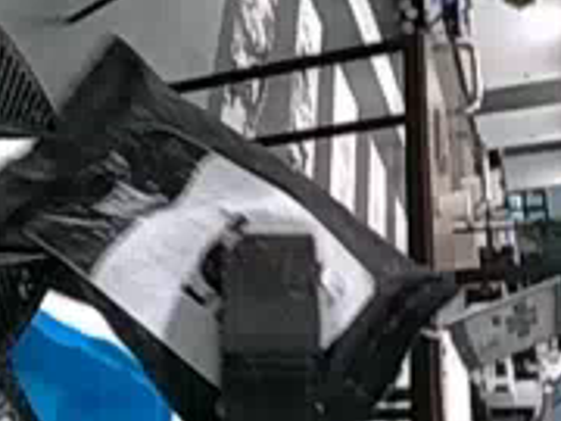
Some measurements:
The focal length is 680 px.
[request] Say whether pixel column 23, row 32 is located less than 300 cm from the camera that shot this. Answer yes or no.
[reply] Yes.
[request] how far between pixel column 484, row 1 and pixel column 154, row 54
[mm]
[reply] 7286 mm.
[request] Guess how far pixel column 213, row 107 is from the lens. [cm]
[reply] 274.0 cm.
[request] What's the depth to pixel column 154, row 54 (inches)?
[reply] 91.9 in.
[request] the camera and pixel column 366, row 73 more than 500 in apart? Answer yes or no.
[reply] No.
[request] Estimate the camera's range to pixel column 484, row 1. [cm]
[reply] 859.8 cm.
